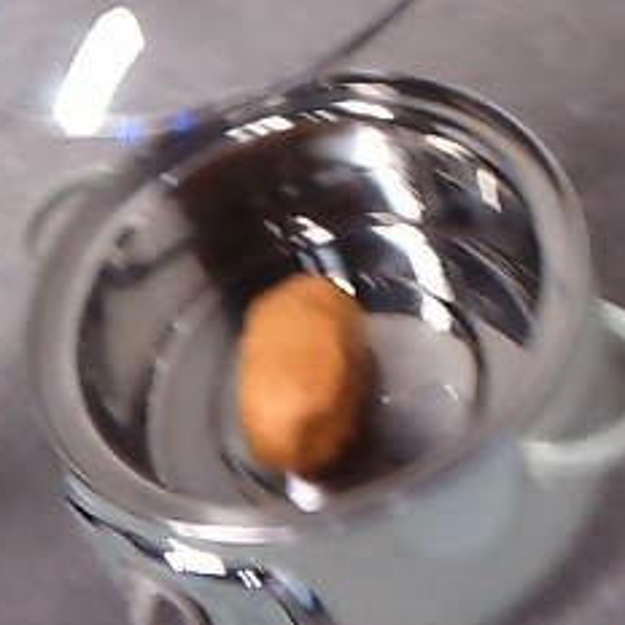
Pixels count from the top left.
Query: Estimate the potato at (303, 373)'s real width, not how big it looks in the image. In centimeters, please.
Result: Best guess: 5.8 centimeters.
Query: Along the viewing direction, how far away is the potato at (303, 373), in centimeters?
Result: 50.5 centimeters or so.
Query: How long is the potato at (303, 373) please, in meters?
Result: Maybe 0.089 meters.
